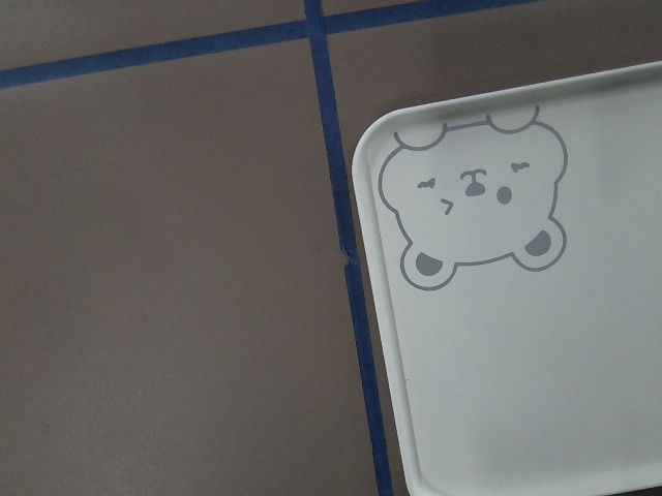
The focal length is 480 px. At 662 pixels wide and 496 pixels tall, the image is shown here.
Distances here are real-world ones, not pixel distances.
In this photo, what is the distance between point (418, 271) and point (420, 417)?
0.096 meters

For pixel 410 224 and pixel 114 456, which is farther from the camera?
pixel 114 456

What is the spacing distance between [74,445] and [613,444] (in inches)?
14.05

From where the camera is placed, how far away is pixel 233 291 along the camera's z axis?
0.302 metres

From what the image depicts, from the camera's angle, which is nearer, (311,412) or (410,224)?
(410,224)

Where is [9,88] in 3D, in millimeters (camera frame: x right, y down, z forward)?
(-189, -96, 281)

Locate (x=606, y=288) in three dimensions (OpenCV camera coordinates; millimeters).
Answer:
(170, 24, 297)

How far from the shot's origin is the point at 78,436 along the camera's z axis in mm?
319

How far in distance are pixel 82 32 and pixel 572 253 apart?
12.52 inches

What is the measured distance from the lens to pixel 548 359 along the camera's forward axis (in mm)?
304

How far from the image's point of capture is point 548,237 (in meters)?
0.293

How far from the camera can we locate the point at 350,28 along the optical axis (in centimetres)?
27.5

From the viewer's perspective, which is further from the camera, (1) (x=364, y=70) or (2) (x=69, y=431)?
(2) (x=69, y=431)

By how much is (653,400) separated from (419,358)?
15.5 cm

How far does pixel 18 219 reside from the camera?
29.4cm

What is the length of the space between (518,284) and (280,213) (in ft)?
0.502

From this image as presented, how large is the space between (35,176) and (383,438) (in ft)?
0.895

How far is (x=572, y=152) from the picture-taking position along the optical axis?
285 mm

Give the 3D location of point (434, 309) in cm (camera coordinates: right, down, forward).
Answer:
(6.4, 3.7, 30.0)

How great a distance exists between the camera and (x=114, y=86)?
28.1 cm

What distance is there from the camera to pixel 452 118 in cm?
28.2
